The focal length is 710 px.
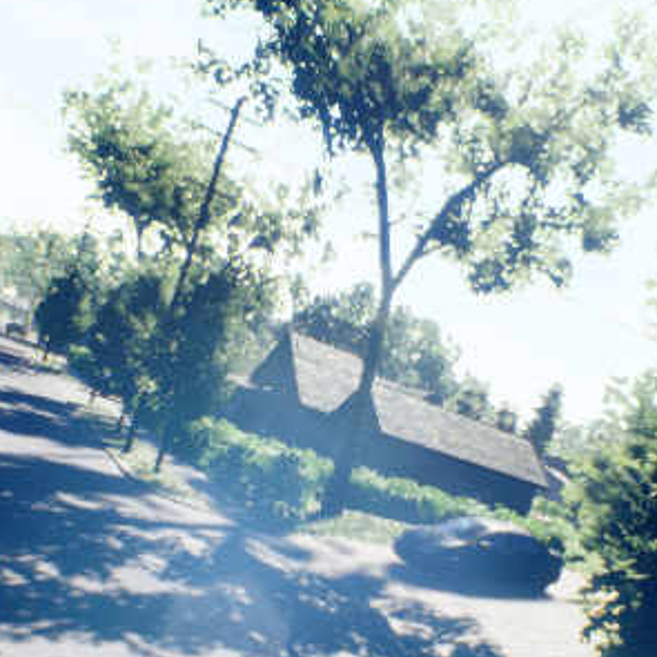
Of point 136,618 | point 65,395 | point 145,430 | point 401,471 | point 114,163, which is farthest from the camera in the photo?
point 114,163

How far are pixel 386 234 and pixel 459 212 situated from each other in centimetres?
269

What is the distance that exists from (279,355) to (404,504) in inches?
817

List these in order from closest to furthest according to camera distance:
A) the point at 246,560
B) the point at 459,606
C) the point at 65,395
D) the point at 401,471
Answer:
1. the point at 246,560
2. the point at 459,606
3. the point at 401,471
4. the point at 65,395

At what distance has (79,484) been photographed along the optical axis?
1671 cm

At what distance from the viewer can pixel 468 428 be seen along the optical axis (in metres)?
38.3

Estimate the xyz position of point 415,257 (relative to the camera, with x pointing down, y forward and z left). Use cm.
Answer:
(-232, 2632, -313)

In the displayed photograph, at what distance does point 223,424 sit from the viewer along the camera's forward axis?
2492 cm

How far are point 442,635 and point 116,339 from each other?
18924 millimetres

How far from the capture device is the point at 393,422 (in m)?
34.7

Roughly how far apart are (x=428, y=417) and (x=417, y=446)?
294 centimetres

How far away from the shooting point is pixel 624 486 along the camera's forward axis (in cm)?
547

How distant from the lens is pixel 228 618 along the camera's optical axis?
10.5 m

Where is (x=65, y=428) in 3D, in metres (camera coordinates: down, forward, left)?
(3.73, 25.28, 9.38)

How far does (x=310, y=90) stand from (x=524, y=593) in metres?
16.9

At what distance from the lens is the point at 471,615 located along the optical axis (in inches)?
593

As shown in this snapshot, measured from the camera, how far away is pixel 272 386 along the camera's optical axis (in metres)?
45.6

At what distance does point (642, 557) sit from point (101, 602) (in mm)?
7232

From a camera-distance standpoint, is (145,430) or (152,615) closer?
(152,615)

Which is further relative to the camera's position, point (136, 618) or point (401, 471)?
point (401, 471)

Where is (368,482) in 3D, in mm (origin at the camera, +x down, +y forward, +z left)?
(6818, 30232, -1760)

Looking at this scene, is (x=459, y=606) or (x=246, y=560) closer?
(x=246, y=560)

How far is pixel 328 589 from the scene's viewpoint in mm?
14359
